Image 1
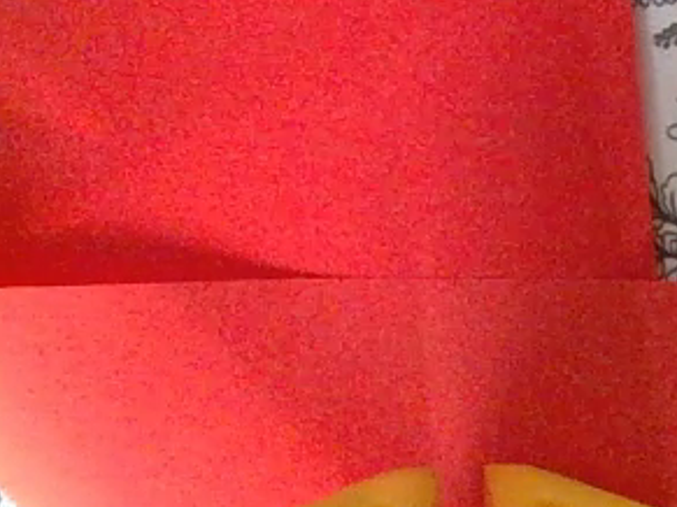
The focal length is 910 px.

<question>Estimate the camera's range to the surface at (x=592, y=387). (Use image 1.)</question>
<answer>9.1 cm.</answer>
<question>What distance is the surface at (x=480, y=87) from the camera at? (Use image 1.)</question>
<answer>9.2 cm.</answer>
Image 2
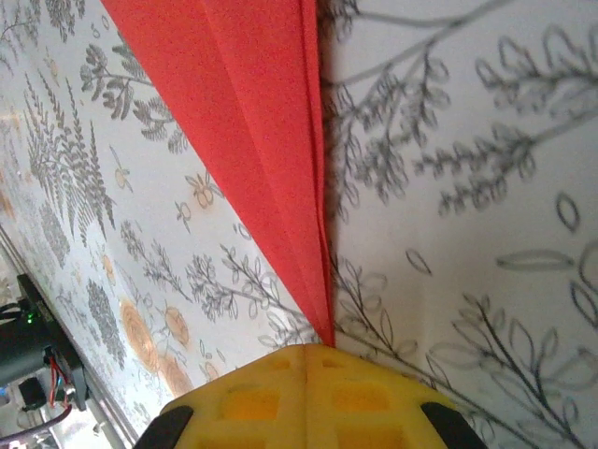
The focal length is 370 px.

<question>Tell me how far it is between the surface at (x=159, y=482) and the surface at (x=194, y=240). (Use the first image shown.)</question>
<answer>3.2 cm.</answer>
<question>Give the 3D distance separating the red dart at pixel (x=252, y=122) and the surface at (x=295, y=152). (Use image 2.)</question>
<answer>1.2 cm.</answer>
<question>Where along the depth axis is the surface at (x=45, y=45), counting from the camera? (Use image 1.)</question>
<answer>12.7 cm.</answer>
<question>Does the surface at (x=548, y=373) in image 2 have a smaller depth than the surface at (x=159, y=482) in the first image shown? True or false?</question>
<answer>True.</answer>
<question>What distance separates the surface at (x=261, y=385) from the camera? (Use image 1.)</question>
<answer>11.3 cm.</answer>
